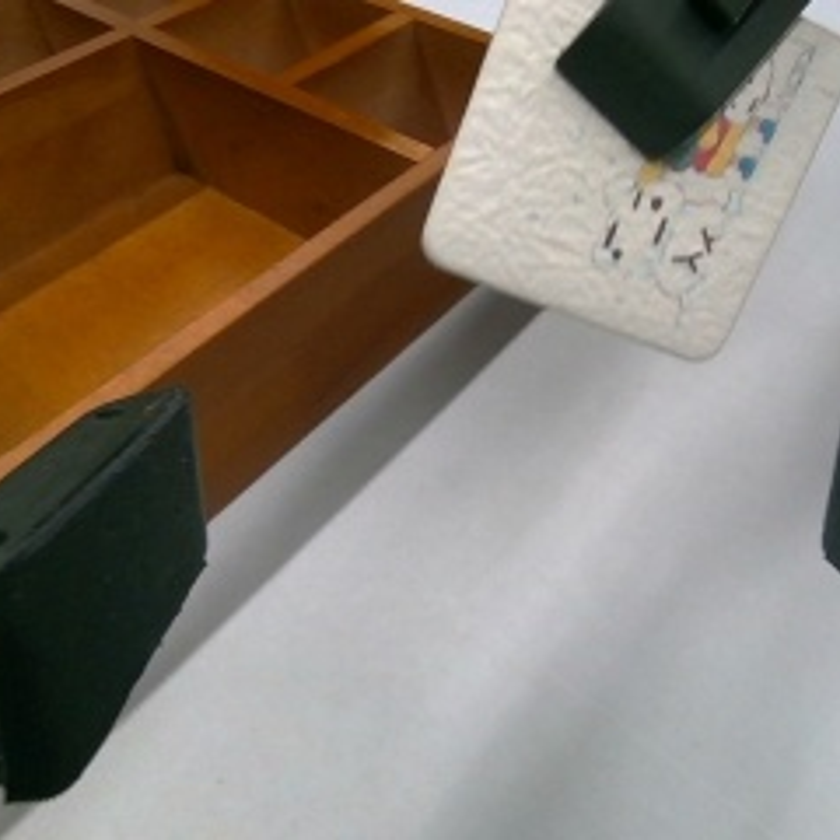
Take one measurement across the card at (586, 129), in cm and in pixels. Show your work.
Actual span ~ 5.7 cm
Edges: (473, 88), (788, 204)
Span in pixels = sqrt((788 - 473)**2 + (204 - 88)**2) = 336 px
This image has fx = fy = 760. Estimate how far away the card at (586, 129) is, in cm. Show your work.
Depth = focal length * actual span / span in pixels = 760 * 5.7 / 336 = 12.9 cm
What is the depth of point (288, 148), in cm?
22.5
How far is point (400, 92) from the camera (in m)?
0.256
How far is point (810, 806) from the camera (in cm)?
14.6
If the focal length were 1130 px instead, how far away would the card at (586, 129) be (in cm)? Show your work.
Depth = focal length * actual span / span in pixels = 1130 * 5.7 / 336 = 19.2 cm
